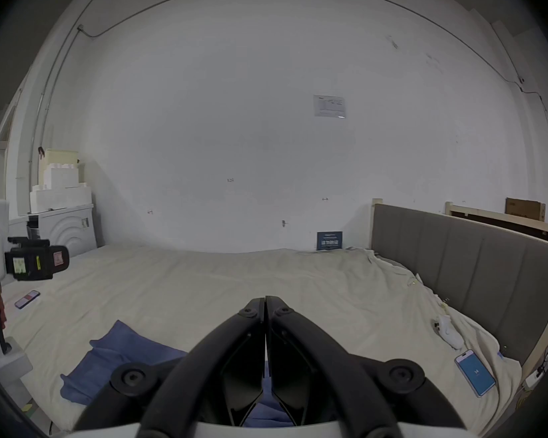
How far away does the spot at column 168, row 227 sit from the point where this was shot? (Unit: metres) Somewhere near 1.213 m.
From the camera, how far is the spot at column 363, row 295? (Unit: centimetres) Its depth is about 60.0 cm.
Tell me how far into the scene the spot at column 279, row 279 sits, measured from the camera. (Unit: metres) Roughly 0.782 m.
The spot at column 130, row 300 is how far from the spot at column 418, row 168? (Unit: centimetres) 187.3 cm or so.
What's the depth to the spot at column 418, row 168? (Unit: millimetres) I'd say 1136 mm.
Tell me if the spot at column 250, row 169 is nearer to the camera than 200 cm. Yes.
